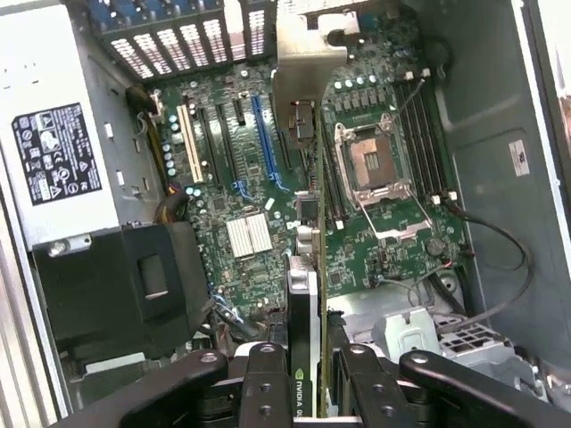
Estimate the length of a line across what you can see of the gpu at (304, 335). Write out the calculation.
Actual size: about 1.2 cm
Edges: (287, 335), (319, 335)
Size in the image = 319 - 287 = 32 px
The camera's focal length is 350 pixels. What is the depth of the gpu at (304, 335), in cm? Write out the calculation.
Distance from the camera = focal length * actual size / size in the image = 350 * 1.2 / 32 = 13.1 cm
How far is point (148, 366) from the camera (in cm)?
27.4
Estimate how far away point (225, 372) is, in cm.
9.8
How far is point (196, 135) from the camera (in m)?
0.40
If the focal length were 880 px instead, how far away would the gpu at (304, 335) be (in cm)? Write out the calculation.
Distance from the camera = focal length * actual size / size in the image = 880 * 1.2 / 32 = 33.0 cm
